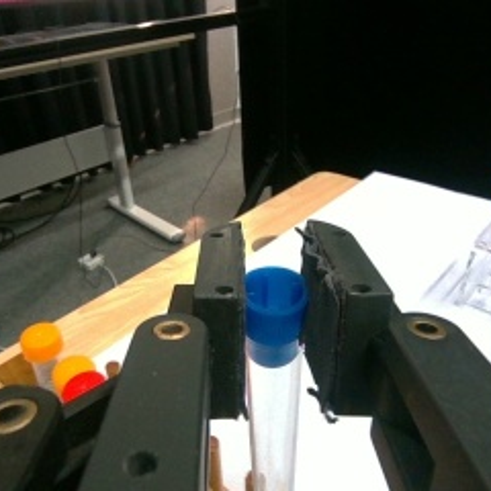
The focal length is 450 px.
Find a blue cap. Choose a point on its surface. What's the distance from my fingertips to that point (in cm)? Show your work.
Where the fingertips would meet: pixel (272, 271), depth: about 11.2 cm
Blue cap: pixel (275, 283), depth: about 9.6 cm
Forward = object depth - fingertip depth = 9.6 - 11.2 = -1.6 cm
Right of the fingertips: about -0.1 cm
Down from the fingertips: about 0.2 cm
Distance = sqrt(forward^2 + right^2 + down^2) = sqrt((-1.6)^2 + (-0.1)^2 + 0.2^2) = 1.6 cm
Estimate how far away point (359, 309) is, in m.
0.07
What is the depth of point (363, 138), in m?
1.35
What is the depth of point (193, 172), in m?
2.32
